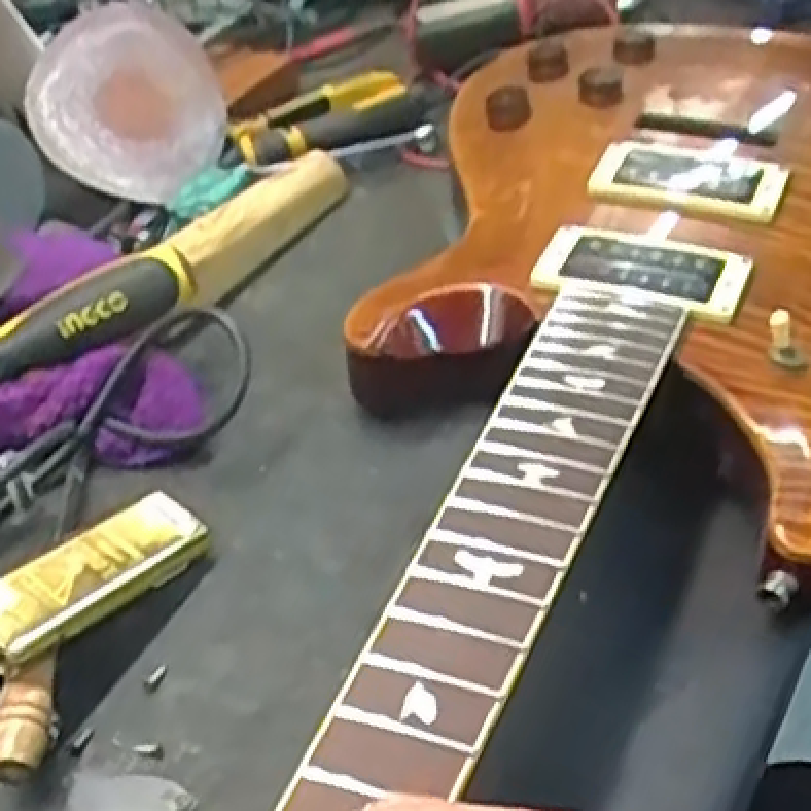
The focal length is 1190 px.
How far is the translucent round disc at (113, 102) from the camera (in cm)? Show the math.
Edge pixels: (130, 0), (131, 202)
True size ≈ 11.7 cm
Size in the image = √((131 - 130)² + (202 - 0)²) = 202 px
Depth = focal length · true size / size in the image = 1190 · 11.7 / 202 = 68.9 cm
